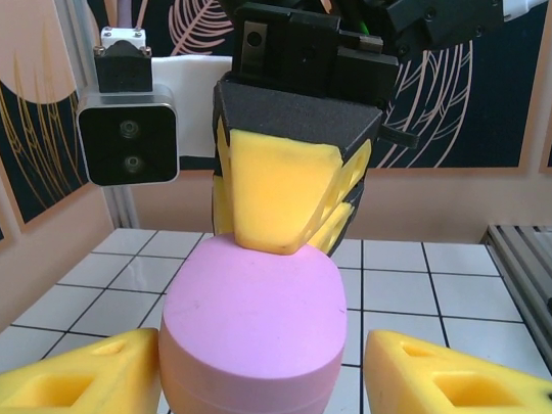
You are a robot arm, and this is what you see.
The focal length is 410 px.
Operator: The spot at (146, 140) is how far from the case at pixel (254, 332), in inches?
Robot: 4.6
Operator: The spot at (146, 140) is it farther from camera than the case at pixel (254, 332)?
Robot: yep
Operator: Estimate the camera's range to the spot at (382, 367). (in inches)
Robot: 3.2
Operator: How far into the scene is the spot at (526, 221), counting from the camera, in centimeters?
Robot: 73.5
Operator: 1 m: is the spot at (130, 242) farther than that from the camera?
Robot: nope
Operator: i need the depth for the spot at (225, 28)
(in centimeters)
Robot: 68.3
